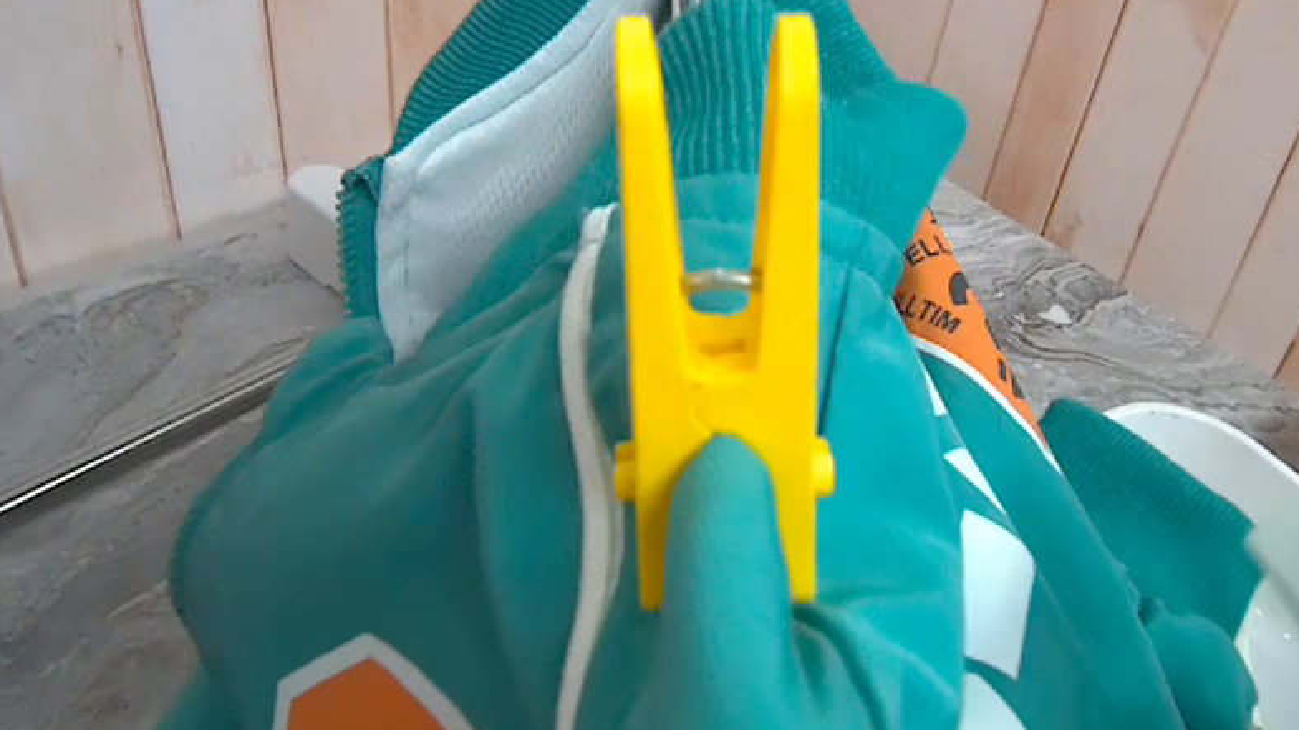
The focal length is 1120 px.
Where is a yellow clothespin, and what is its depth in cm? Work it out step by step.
Position in the image: (724, 374)
Edge pixels: (626, 312), (817, 310)
Apparent size = sqrt((817 - 626)^2 + (312 - 310)^2) = 191 px
Physical size ≈ 1.7 cm
Depth = focal length * physical size / apparent size = 1120 * 1.7 / 191 = 10.0 cm
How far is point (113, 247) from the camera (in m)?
0.577
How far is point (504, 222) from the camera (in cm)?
17.9
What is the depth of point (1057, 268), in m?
0.730
